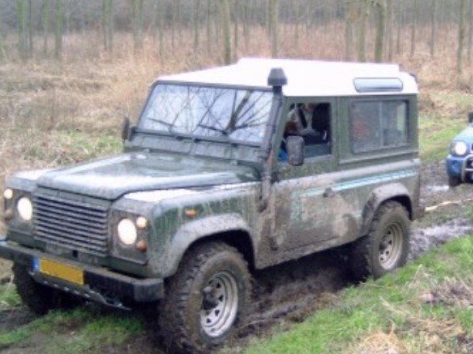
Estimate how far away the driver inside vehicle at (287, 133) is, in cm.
659.8
